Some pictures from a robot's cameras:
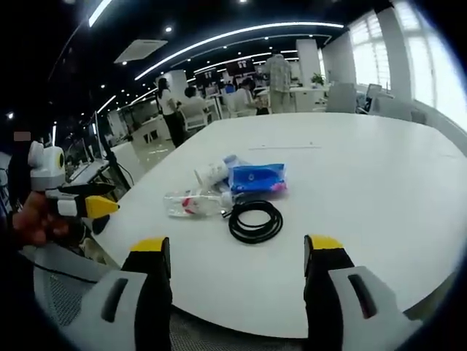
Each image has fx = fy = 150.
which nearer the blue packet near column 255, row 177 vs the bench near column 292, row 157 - The blue packet.
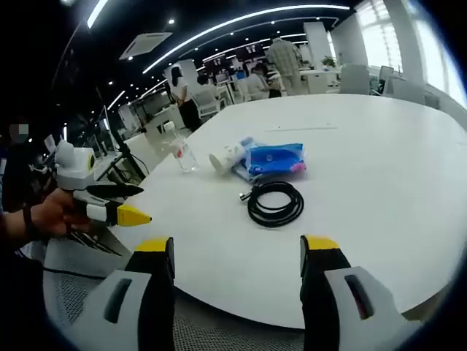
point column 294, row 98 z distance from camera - 0.9 meters.
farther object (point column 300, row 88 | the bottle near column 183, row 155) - Point column 300, row 88.
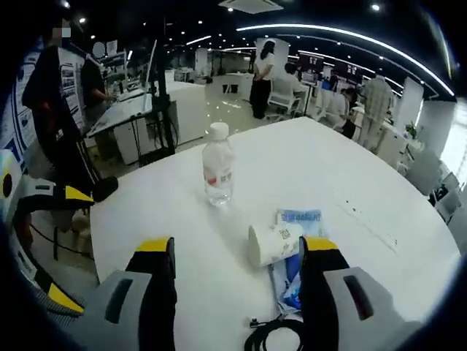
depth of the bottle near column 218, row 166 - 0.3 meters.
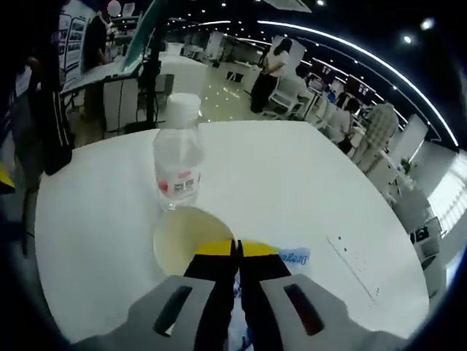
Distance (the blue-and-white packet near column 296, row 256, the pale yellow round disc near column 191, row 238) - 0.2 meters.
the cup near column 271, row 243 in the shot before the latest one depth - 0.2 meters.
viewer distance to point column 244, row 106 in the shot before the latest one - 3.7 meters.
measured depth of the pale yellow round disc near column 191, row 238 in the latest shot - 0.1 meters.
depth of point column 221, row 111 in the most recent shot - 2.5 meters.
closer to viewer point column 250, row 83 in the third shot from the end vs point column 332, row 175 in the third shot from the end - Point column 332, row 175 in the third shot from the end.
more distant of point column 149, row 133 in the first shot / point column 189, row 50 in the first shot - Point column 149, row 133 in the first shot.
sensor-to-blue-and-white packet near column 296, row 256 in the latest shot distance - 0.2 meters.
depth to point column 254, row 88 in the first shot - 2.5 meters.
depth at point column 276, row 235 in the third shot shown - 0.2 meters.
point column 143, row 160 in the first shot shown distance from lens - 3.3 meters.
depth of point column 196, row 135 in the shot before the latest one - 2.0 meters.
